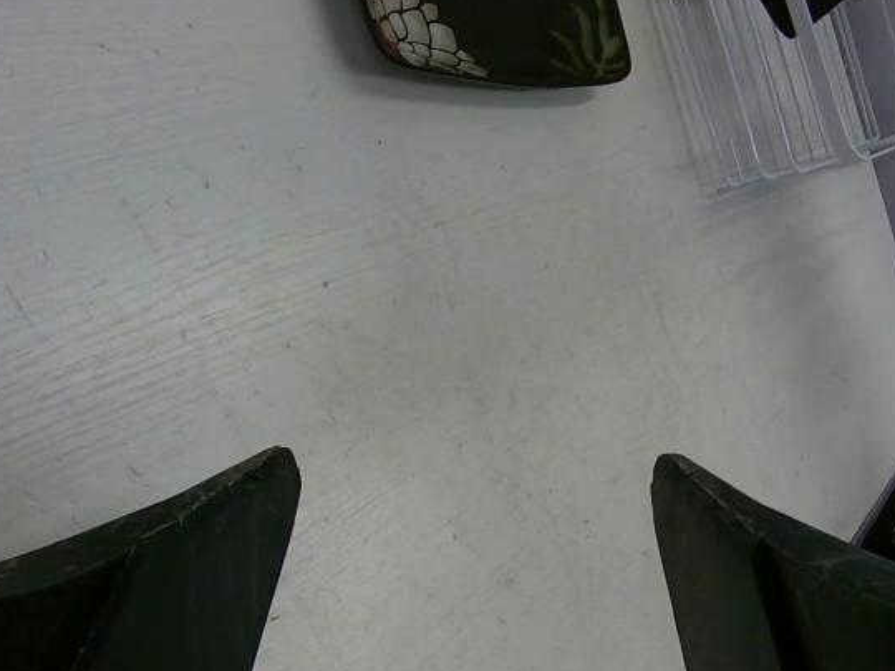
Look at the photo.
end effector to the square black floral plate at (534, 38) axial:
323 mm
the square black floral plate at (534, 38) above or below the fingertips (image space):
above
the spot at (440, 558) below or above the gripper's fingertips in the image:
below
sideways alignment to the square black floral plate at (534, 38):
right by 26 mm
